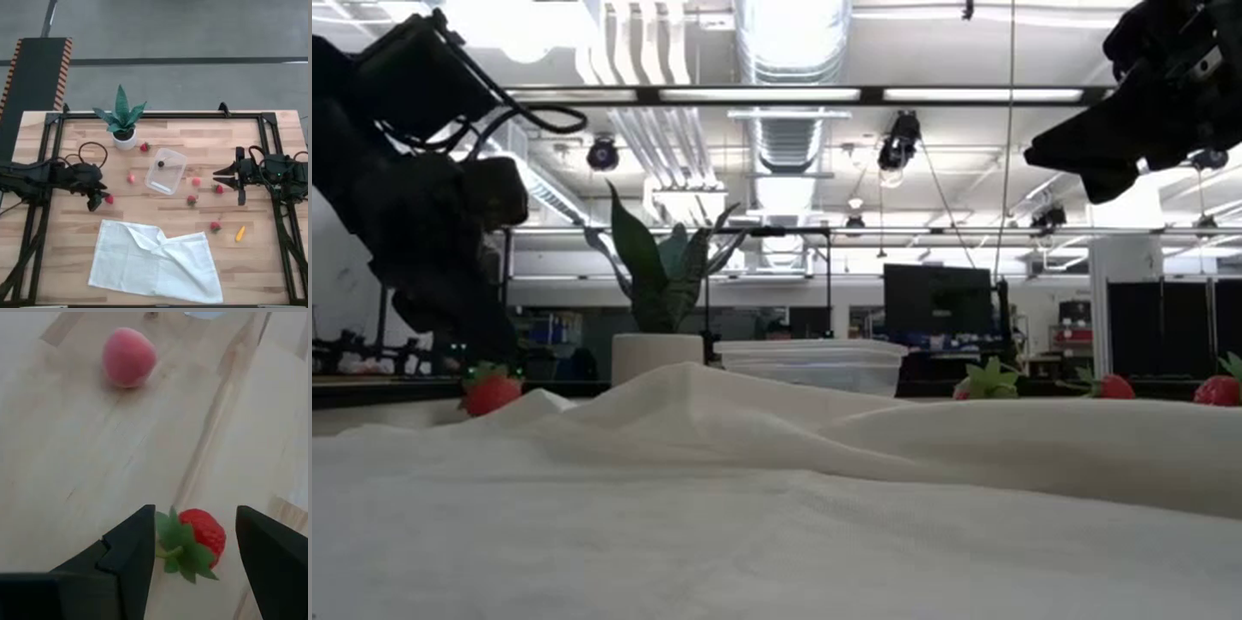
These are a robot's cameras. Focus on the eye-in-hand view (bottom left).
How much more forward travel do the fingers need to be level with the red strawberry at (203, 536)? 0.010 m
